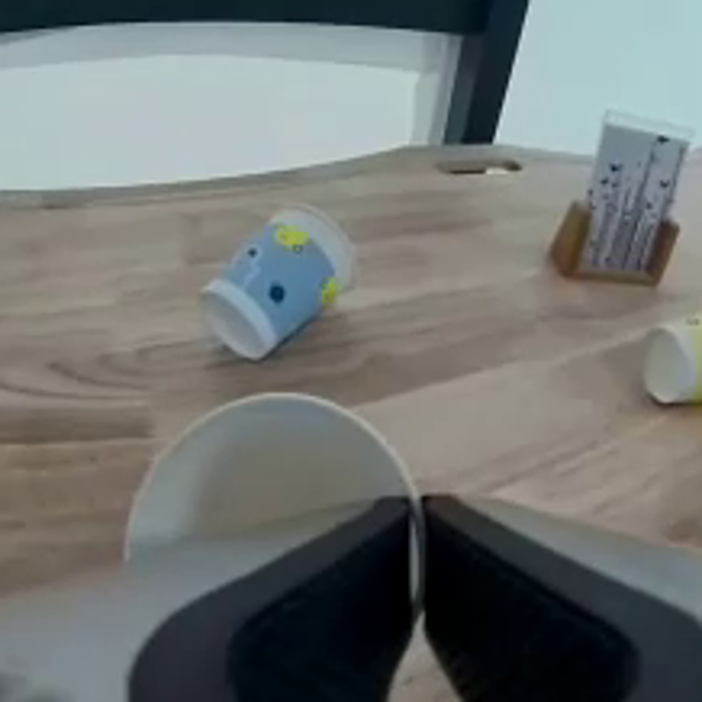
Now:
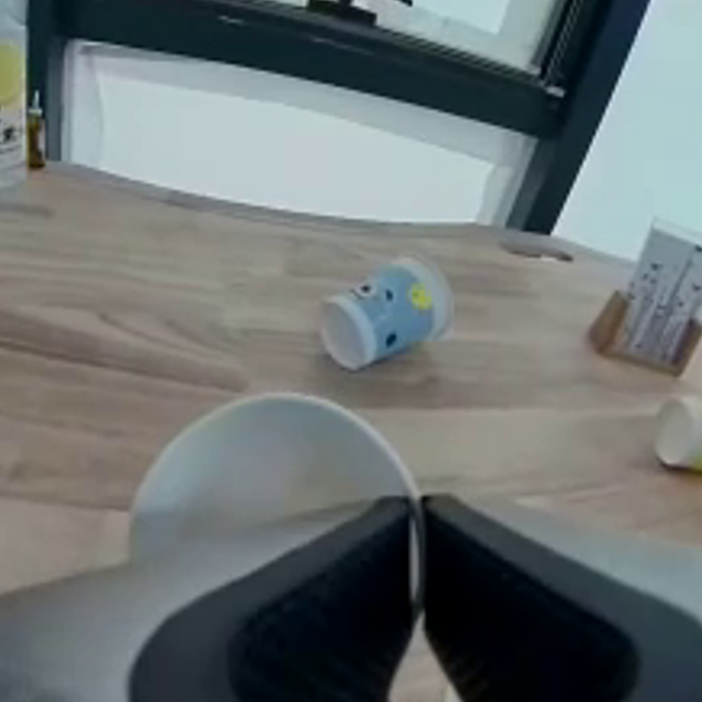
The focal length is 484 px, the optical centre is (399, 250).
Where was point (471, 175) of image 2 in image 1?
[396, 89]
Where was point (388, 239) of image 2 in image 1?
[303, 189]
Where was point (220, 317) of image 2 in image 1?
[114, 341]
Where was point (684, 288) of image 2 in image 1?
[650, 187]
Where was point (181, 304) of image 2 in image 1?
[68, 336]
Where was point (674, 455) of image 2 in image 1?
[668, 392]
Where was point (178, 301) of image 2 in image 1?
[64, 333]
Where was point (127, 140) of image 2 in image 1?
[8, 138]
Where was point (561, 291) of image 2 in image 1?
[514, 208]
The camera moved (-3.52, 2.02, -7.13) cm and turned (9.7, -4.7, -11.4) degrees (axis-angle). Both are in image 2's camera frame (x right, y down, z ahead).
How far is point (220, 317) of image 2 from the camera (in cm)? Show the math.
Match in image 1: (114, 341)
Lens distortion: too large to triangulate
Depth ≈ 35.9 cm
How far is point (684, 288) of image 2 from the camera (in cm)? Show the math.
Match in image 1: (650, 187)
Lens distortion: too large to triangulate
Depth ≈ 45.2 cm
